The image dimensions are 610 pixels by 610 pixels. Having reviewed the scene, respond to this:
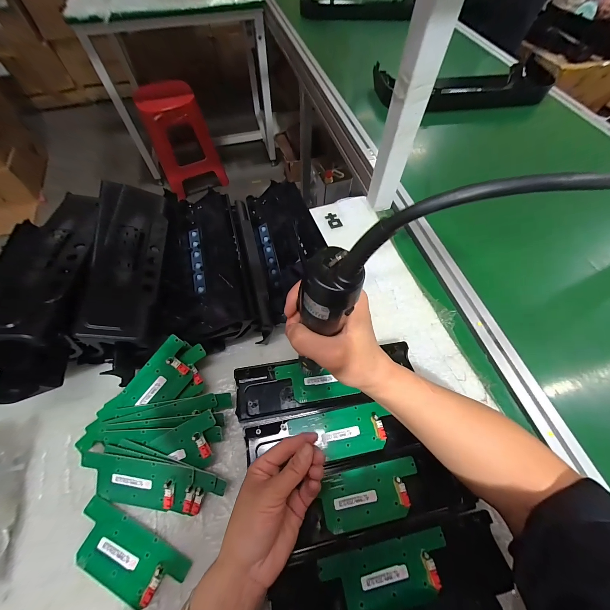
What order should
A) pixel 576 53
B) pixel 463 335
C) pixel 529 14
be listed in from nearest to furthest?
pixel 463 335
pixel 529 14
pixel 576 53

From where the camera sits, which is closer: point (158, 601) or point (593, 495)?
point (593, 495)

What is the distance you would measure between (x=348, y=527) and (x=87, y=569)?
278mm

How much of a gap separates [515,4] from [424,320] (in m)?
1.717

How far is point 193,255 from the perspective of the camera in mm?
398

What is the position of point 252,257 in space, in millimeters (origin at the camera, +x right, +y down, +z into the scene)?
(-79, -71, 397)

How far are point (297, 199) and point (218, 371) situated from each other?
12.36 inches

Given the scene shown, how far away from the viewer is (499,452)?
233mm

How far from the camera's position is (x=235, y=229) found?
16.27 inches

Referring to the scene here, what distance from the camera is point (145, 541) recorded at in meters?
0.288

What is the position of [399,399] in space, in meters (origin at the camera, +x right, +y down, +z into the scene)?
(0.084, 0.083, 0.232)

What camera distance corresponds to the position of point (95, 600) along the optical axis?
0.267 meters

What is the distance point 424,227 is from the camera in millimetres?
527

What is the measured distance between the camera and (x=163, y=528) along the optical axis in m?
0.297

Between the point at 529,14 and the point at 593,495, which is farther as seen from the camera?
the point at 529,14

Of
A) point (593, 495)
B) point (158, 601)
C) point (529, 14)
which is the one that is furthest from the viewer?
point (529, 14)

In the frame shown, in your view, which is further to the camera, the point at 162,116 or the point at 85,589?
the point at 162,116

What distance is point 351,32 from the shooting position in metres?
1.155

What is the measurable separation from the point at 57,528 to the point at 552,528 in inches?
18.76

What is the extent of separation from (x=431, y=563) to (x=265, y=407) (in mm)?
240

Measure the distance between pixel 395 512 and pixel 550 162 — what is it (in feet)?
3.586

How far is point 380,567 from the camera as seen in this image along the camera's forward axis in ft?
0.903

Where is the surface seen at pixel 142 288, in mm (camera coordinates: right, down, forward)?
(-192, -20, 311)
